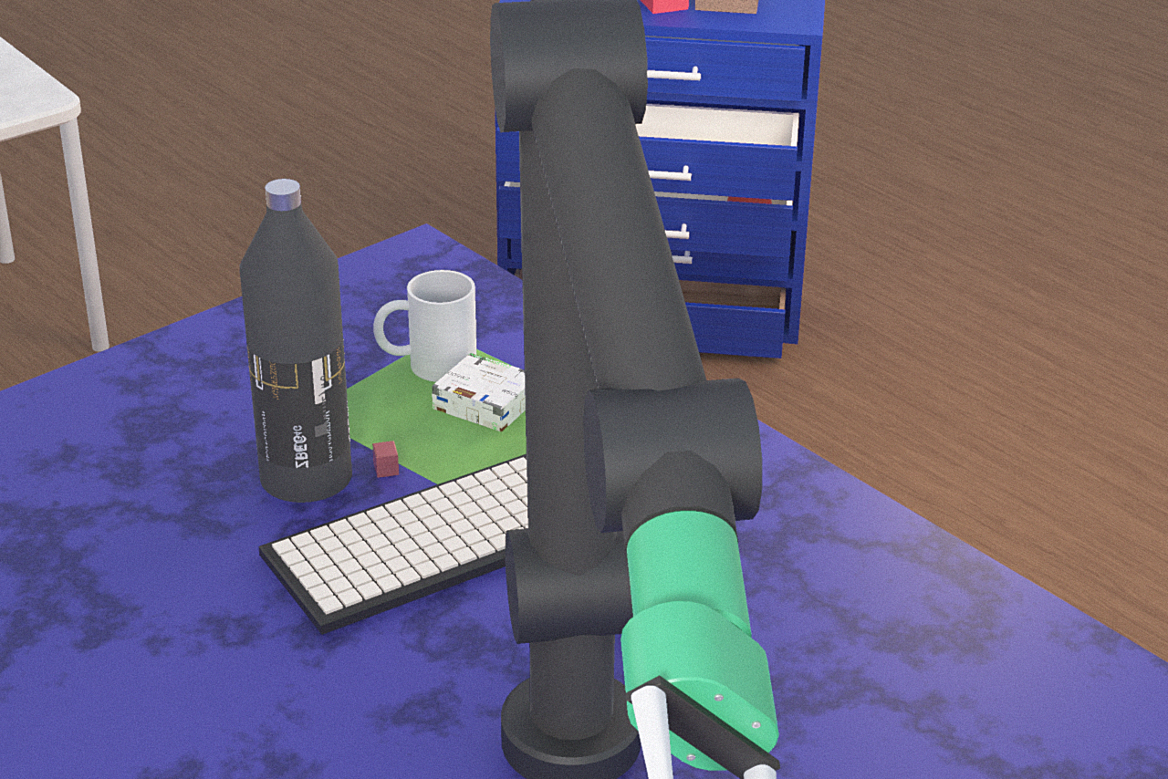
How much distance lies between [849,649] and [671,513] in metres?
0.627

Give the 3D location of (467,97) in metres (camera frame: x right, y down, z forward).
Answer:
(-0.249, -0.626, 4.286)

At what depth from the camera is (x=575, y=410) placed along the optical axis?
1420 mm

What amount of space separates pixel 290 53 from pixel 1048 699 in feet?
10.350

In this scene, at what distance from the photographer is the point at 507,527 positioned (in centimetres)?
182.9

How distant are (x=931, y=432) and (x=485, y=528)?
5.097 feet

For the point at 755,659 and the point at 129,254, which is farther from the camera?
the point at 129,254

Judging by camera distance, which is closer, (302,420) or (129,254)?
(302,420)

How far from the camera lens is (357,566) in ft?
5.841

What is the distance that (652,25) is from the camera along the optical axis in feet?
10.414

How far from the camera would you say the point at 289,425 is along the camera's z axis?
1.839m

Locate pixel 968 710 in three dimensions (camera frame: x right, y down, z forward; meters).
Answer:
(0.318, 0.265, 1.655)

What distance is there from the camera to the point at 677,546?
1118 millimetres

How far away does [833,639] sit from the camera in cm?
172.8

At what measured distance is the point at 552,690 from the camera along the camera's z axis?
5.079 feet

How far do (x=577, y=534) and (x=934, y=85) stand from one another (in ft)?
10.134

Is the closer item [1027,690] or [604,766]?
[604,766]
